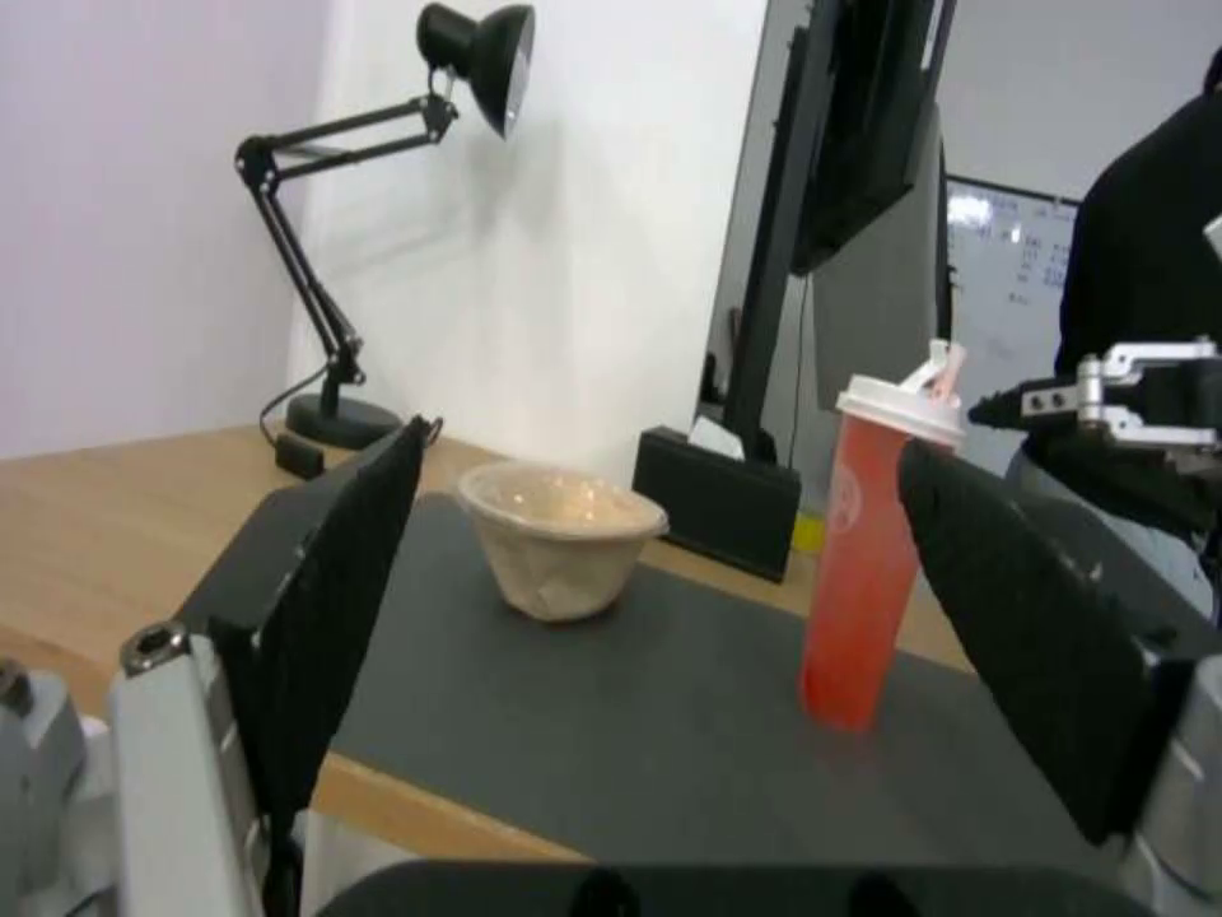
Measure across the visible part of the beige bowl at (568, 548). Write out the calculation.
Real size ≈ 13.5 cm
Opposite edges: (467, 509), (629, 572)
Size in pixels = √((629 - 467)² + (572 - 509)²) = 174 px
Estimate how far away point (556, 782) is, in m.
0.327
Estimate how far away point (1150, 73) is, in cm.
263.6
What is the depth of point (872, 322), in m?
1.975
